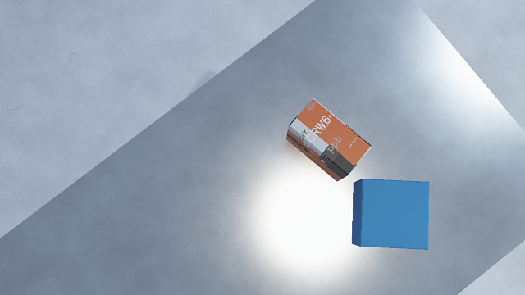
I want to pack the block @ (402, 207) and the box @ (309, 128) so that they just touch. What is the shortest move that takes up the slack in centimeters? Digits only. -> 1
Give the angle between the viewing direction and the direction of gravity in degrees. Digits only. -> 7
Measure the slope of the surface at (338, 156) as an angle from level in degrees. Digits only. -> 0
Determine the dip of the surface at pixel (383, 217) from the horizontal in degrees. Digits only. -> 0
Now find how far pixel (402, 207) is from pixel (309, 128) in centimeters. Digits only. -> 9
